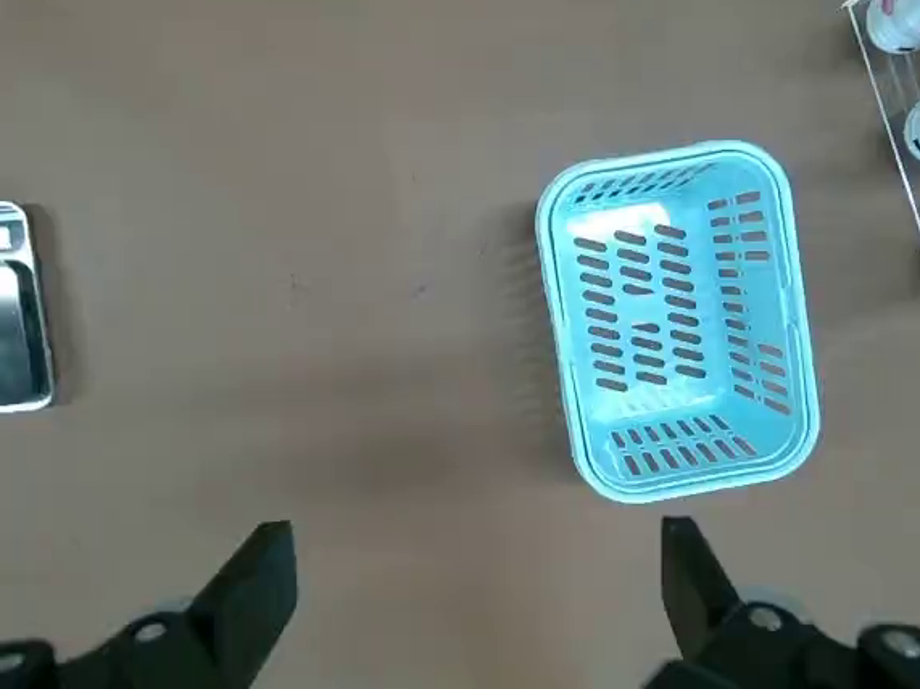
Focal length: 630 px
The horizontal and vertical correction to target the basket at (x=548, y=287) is three centimetres to the right and three centimetres up.
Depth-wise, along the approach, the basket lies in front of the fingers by thirty-four centimetres.
